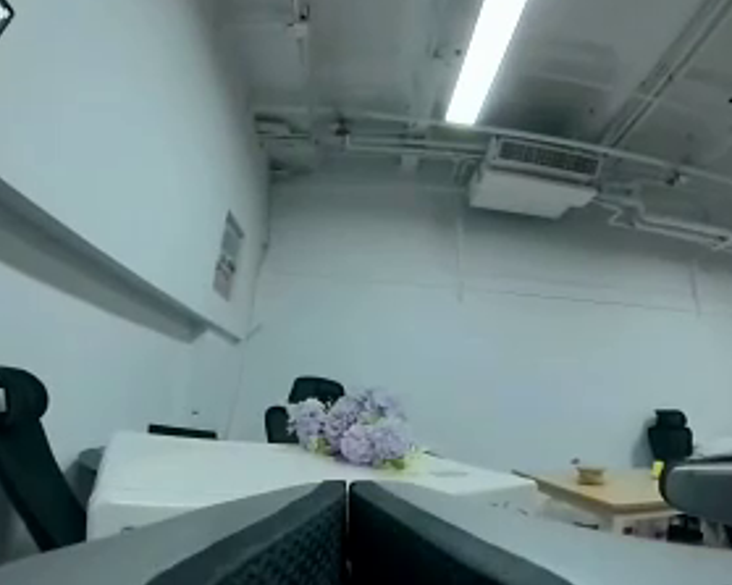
what is distance between point (211, 365) and point (544, 421)
a: 0.54 m
b: 0.25 m
c: 2.59 m
d: 1.18 m

c: 2.59 m

Do you think point (195, 106) or point (132, 171) is closer to the camera?
a: point (132, 171)
b: point (195, 106)

a: point (132, 171)

Quick one: depth of point (463, 331)?
a: 1.65 m
b: 3.19 m

b: 3.19 m

Which lies at a shorter distance from the camera: point (211, 365) or point (489, 276)?
a: point (489, 276)
b: point (211, 365)

b: point (211, 365)

Is it the case that point (544, 421) lies farther from the camera than point (560, 476)?
a: No
b: Yes

b: Yes

